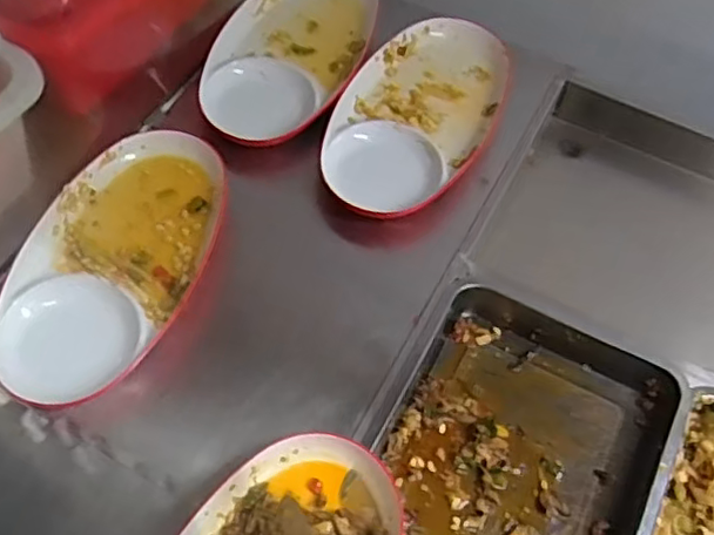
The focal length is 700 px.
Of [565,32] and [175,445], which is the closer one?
[175,445]

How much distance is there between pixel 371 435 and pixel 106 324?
0.918ft

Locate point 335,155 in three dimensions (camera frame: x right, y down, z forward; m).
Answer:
(-0.027, -0.130, 0.826)

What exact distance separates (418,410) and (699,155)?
58.9 centimetres

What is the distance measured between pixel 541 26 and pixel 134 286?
1.190 metres

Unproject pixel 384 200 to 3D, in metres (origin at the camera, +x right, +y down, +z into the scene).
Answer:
(0.031, -0.077, 0.815)

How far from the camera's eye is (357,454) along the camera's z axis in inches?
24.29

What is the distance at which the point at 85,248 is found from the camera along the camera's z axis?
735 mm

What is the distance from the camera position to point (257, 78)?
88.2 cm

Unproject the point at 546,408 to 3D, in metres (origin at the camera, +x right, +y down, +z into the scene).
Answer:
(0.198, 0.149, 0.734)

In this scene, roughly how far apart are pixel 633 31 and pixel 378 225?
3.736 feet

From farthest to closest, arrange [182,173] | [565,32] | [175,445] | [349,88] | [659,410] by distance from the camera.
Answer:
[565,32] → [349,88] → [182,173] → [659,410] → [175,445]

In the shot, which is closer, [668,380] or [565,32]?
[668,380]

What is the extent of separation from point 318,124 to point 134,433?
1.405ft

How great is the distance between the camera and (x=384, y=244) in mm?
793

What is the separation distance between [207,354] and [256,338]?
0.176 feet

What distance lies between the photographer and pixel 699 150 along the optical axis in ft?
3.306

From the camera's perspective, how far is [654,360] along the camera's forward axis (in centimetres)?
73.4

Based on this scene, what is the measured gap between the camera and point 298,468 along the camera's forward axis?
0.612m

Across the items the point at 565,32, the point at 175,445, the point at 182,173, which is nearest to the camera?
the point at 175,445

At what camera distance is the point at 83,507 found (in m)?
0.587

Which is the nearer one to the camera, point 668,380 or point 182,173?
point 668,380

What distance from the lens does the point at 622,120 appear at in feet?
3.459
